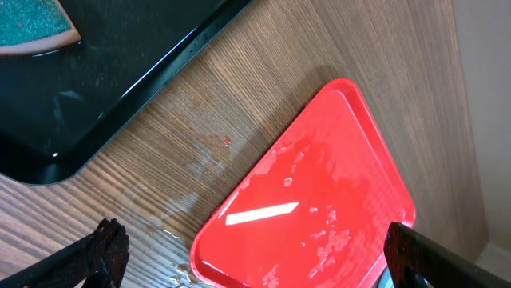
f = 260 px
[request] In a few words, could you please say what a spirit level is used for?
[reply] Checking whether surfaces are level
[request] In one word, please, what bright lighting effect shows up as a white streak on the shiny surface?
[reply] Reflection
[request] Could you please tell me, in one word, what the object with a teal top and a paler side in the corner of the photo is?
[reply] Sponge
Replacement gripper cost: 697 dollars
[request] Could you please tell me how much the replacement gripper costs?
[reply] 697 dollars
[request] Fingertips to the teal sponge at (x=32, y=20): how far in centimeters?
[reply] 17.6 centimetres
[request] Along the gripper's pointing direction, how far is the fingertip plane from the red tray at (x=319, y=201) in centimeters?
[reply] 23.1 centimetres
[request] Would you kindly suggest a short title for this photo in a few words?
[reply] Wet trays on a wooden surface
